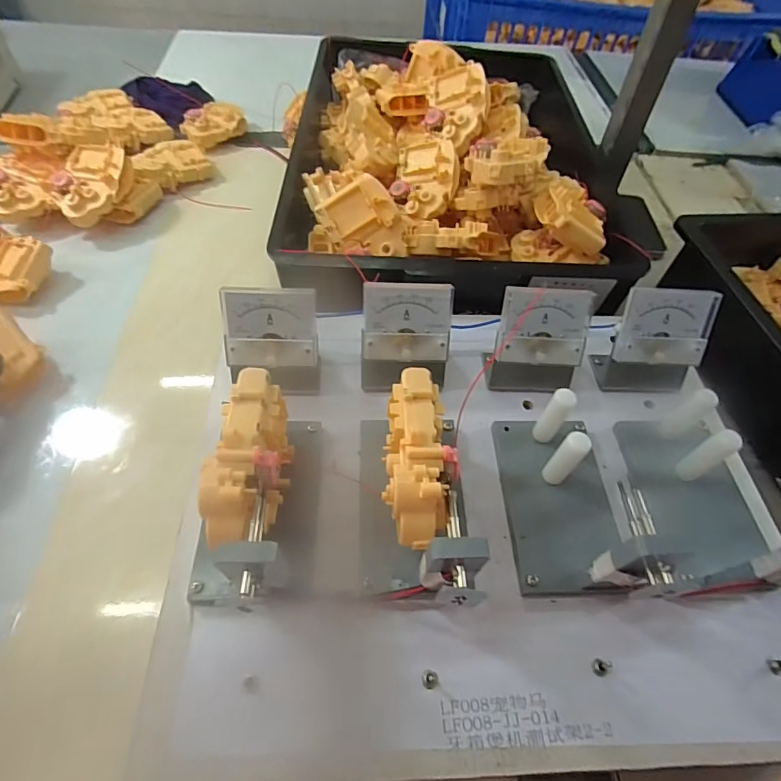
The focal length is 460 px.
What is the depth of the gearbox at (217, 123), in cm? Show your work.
Edge pixels: (183, 137), (242, 111)
True size ≈ 9.5 cm
Size in pixels = √((242 − 183)² + (137 − 111)²) = 64 px
Depth = focal length × true size / size in pixels = 460 × 9.5 / 64 = 68.3 cm
